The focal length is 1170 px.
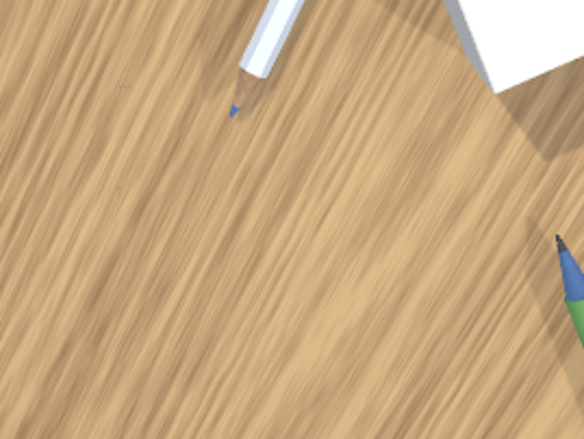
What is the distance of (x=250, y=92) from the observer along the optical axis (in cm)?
34.5

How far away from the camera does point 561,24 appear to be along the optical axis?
0.293 m

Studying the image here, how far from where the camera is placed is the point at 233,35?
34.6 centimetres

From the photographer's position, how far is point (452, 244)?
0.367 meters

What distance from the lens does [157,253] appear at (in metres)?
0.367
